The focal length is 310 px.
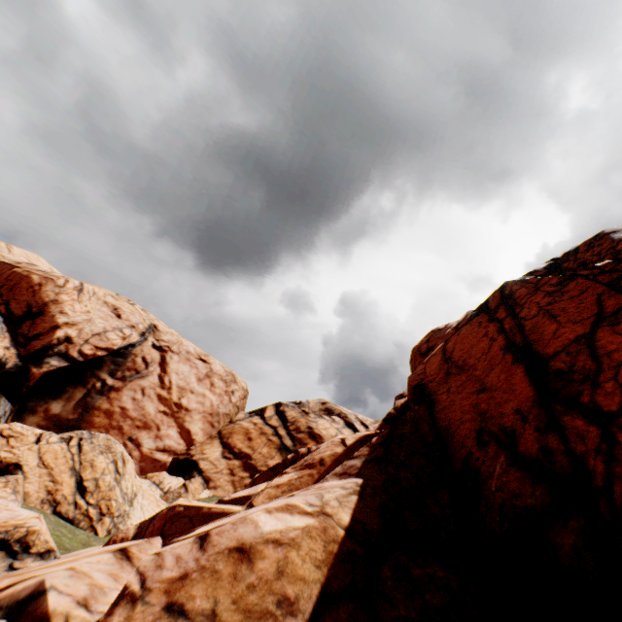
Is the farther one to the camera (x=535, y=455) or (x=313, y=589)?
(x=535, y=455)

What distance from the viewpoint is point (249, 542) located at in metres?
6.33

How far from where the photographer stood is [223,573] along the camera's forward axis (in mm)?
5738

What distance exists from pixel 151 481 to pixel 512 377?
86.5ft

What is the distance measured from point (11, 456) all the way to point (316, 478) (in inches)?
628

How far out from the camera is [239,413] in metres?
39.8

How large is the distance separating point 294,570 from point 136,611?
8.97 feet

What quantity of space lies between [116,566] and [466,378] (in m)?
12.9

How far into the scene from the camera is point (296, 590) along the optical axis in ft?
19.1

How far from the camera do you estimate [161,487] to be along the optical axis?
2444 centimetres

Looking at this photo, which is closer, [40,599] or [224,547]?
[224,547]

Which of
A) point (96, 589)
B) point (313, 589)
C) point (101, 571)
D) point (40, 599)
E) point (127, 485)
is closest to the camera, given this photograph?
point (313, 589)

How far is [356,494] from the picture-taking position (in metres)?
8.41

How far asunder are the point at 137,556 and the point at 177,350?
94.4 feet

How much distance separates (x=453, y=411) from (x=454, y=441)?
43.7 inches

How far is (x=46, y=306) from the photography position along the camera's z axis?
88.0 ft

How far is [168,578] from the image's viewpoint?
5.68m

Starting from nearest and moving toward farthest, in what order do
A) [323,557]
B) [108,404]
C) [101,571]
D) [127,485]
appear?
[323,557], [101,571], [127,485], [108,404]

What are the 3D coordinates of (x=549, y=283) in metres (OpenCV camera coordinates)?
(8.51, -0.99, 11.09)

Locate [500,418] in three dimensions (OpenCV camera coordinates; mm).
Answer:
(5945, 3378, 9781)

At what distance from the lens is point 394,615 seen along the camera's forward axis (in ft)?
20.5

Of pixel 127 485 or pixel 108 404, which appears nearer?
pixel 127 485

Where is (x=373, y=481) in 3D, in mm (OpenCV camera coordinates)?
(1839, 5004, 9125)
